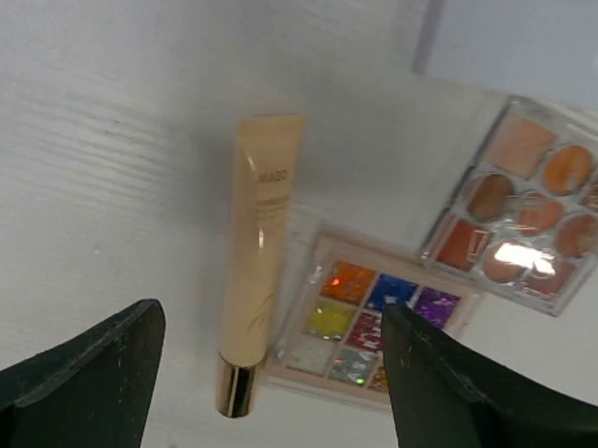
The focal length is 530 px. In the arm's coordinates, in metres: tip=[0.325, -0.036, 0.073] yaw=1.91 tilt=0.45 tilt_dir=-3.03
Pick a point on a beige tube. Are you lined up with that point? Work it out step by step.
Beige tube: at (257, 236)
Spot straight below the gripper: (263, 250)
Gap right in the image ≈ -0.002 m
Gap up in the image ≈ 0.005 m
Image right, in the arm's axes = (cos(yaw), sin(yaw)) = (cos(1.91), sin(1.91)) = (-0.333, 0.943)
Image up, in the arm's axes = (-sin(yaw), cos(yaw)) = (-0.943, -0.333)
Move = gap right · image right + gap up · image up = -0.002 · (-0.333, 0.943) + 0.005 · (-0.943, -0.333) = (-0.004, -0.004) m
Target = tip + move = (0.325, -0.036) + (-0.004, -0.004) = (0.321, -0.040) m
Length of the move = √((-0.004)² + (-0.004)²) = 0.006 m
Lined up (within 0.02 m)? 0.006 < 0.02, so yes
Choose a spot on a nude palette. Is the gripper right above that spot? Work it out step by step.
Nude palette: at (536, 205)
Spot straight below the gripper: (263, 250)
Gap right in the image ≈ 0.101 m
Gap up in the image ≈ 0.011 m
Image right, in the arm's axes = (cos(yaw), sin(yaw)) = (cos(1.91), sin(1.91)) = (-0.333, 0.943)
Image up, in the arm's axes = (-sin(yaw), cos(yaw)) = (-0.943, -0.333)
Move = gap right · image right + gap up · image up = 0.101 · (-0.333, 0.943) + 0.011 · (-0.943, -0.333) = (-0.044, 0.092) m
Target = tip + move = (0.325, -0.036) + (-0.044, 0.092) = (0.281, 0.056) m
Length of the move = √((-0.044)² + 0.092²) = 0.102 m
Lined up (within 0.02 m)? 0.102 ≥ 0.02, so no
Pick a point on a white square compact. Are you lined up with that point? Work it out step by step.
White square compact: at (546, 0)
Spot straight below the gripper: (263, 250)
Gap right in the image ≈ 0.086 m
Gap up in the image ≈ 0.080 m
Image right, in the arm's axes = (cos(yaw), sin(yaw)) = (cos(1.91), sin(1.91)) = (-0.333, 0.943)
Image up, in the arm's axes = (-sin(yaw), cos(yaw)) = (-0.943, -0.333)
Move = gap right · image right + gap up · image up = 0.086 · (-0.333, 0.943) + 0.080 · (-0.943, -0.333) = (-0.104, 0.054) m
Target = tip + move = (0.325, -0.036) + (-0.104, 0.054) = (0.221, 0.018) m
Length of the move = √((-0.104)² + 0.054²) = 0.117 m
Lined up (within 0.02 m)? 0.117 ≥ 0.02, so no
